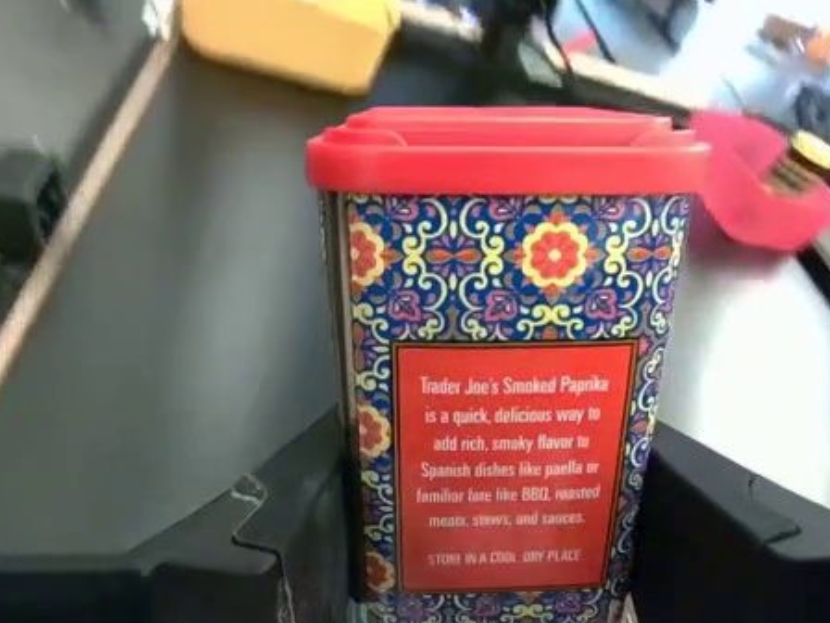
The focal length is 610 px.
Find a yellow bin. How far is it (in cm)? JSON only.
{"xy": [315, 41], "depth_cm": 55.6}
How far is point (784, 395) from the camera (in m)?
0.508
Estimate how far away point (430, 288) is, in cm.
7.1
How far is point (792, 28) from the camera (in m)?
4.818
